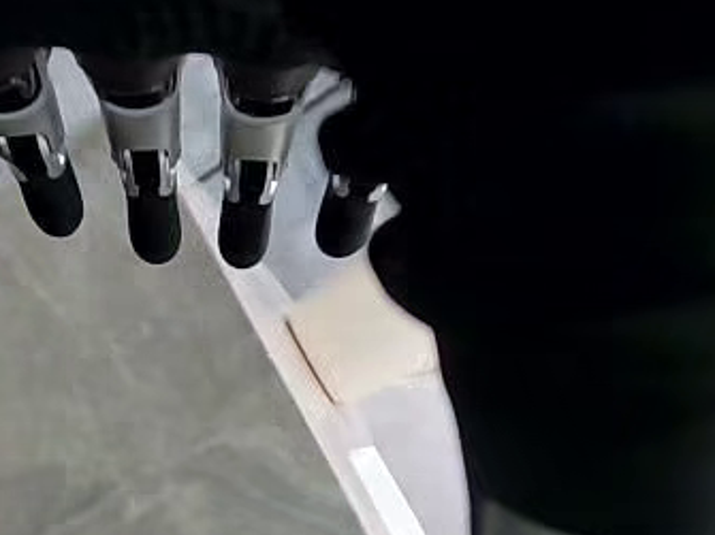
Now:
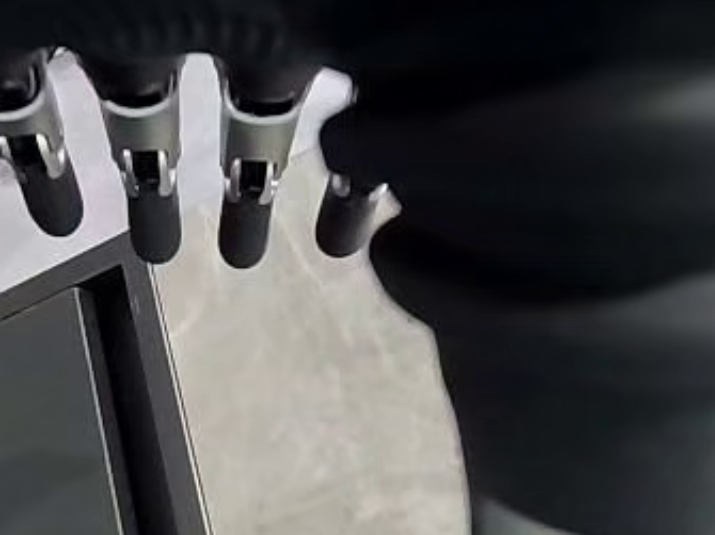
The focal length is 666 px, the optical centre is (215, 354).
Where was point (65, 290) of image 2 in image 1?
out of view
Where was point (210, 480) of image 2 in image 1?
out of view
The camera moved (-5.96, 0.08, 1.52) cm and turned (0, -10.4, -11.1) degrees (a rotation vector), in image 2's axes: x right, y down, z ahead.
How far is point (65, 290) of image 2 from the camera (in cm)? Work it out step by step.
Match in image 1: out of view, so can't triangulate
Depth ≈ 37.3 cm
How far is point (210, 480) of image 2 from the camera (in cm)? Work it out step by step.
Match in image 1: out of view, so can't triangulate
Depth ≈ 31.5 cm
